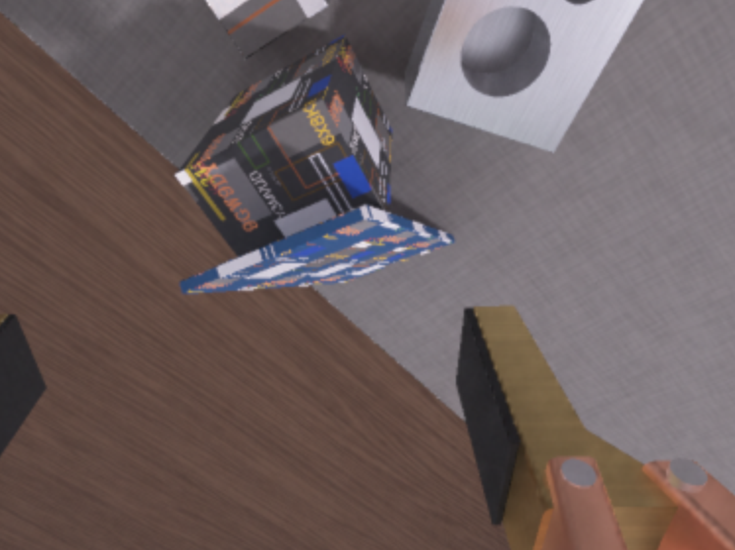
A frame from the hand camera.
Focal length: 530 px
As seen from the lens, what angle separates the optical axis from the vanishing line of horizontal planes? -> roughly 52 degrees
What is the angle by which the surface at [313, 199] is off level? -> roughly 0 degrees
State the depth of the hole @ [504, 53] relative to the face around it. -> roughly 3 centimeters
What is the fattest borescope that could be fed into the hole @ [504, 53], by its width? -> roughly 3 centimeters
